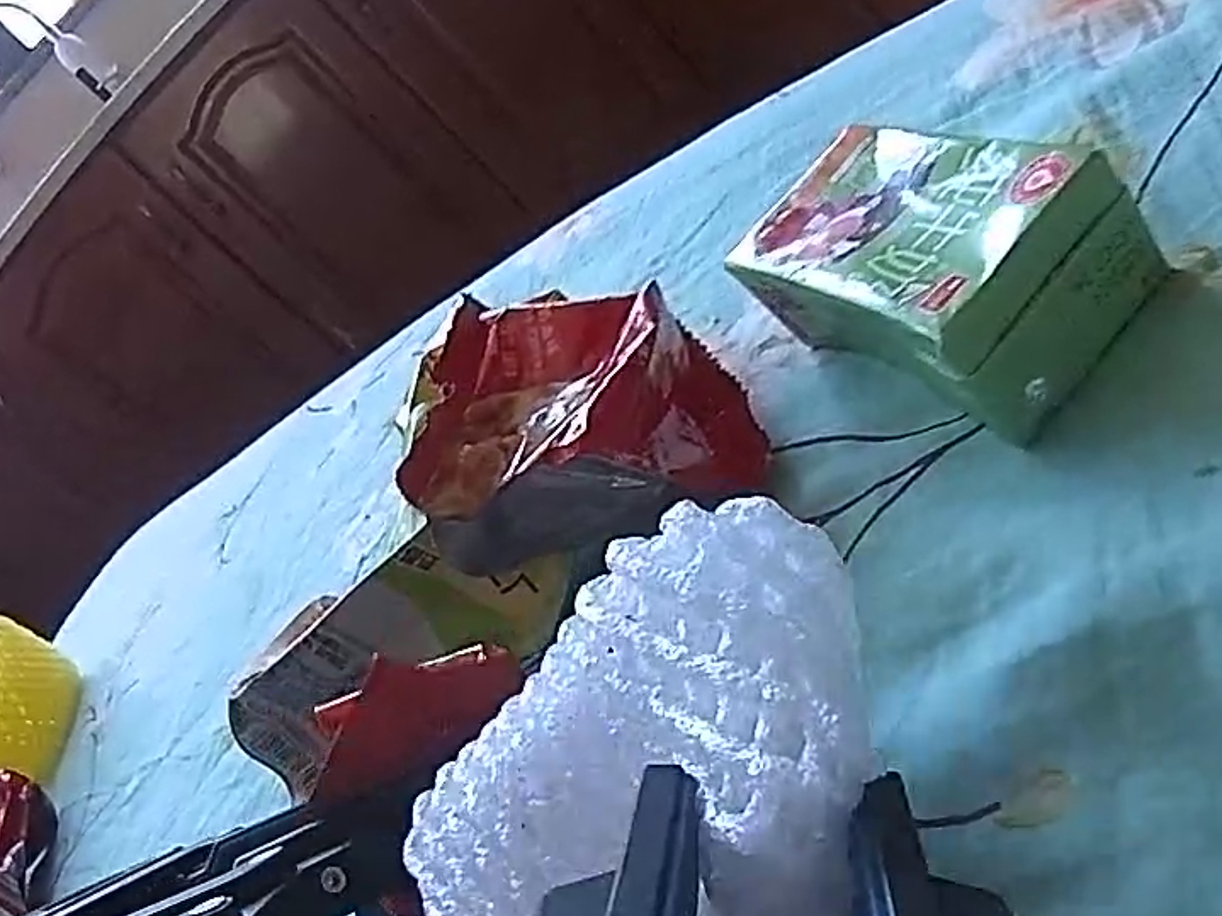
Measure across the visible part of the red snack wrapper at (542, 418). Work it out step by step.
Real span ≈ 7.3 cm
Edges: (403, 458), (723, 367)
Span in pixels = √((723 - 403)² + (458 - 367)²) = 333 px
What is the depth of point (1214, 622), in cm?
13.6
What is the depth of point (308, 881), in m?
0.167
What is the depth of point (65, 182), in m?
1.188
